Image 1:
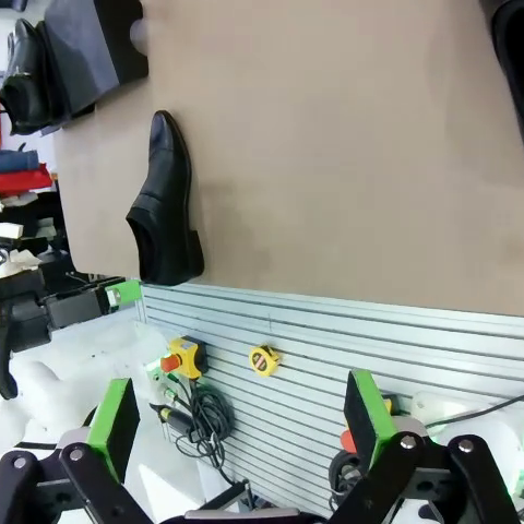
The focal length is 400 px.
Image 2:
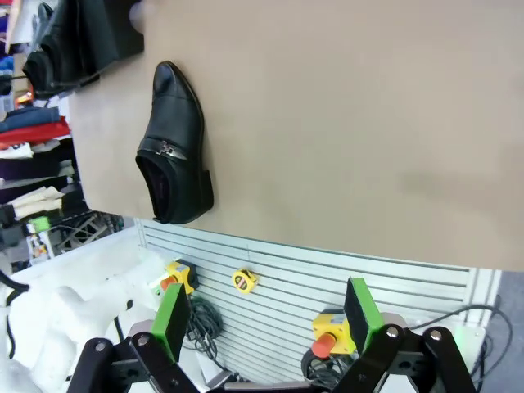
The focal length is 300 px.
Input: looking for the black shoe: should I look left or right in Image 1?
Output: left
